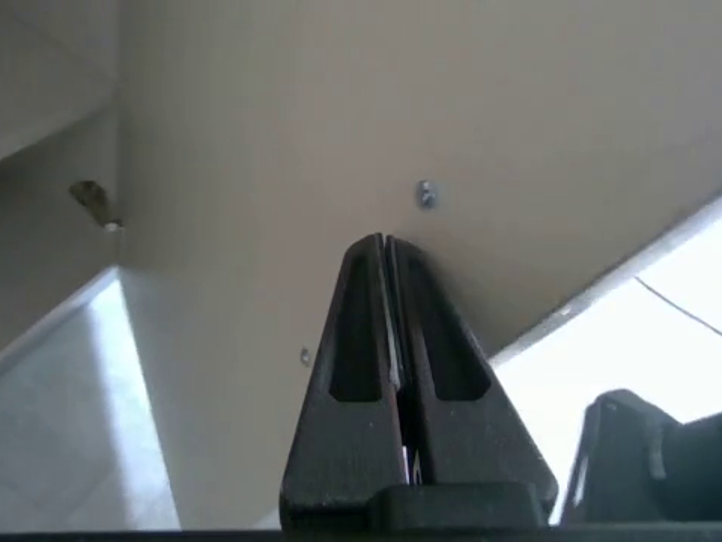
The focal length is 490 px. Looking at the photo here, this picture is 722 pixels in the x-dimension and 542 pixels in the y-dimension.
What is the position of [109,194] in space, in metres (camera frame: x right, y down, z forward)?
(-0.308, -0.093, 0.590)

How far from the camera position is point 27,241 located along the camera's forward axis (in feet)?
2.002

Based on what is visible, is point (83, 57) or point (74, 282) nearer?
point (83, 57)

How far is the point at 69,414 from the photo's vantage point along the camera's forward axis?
642 millimetres

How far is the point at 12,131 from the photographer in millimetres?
371

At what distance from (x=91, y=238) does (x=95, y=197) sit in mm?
90

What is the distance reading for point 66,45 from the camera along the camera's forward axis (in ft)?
1.410

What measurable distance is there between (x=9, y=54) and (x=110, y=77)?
0.077 m

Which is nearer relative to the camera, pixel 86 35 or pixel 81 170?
pixel 86 35

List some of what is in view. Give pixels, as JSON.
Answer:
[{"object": "pale cabinet panel", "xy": [548, 136]}]

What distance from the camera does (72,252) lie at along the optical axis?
2.070 feet

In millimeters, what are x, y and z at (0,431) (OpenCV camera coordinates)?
(-454, 202, 598)

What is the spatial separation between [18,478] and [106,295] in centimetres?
26.3

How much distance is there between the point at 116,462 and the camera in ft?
2.104

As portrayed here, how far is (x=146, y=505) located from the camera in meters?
0.634

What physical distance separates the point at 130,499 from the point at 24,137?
1.565 feet

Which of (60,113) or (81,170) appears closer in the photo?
(60,113)

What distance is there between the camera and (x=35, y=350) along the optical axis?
652mm
